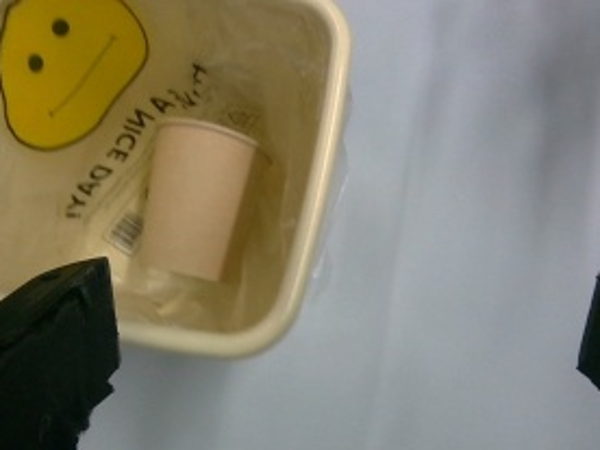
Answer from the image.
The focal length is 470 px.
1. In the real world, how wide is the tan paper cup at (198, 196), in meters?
0.052 m, roughly.
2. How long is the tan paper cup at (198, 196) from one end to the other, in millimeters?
I'd say 82 mm.
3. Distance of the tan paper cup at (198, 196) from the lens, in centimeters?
Looks like 25.6 cm.
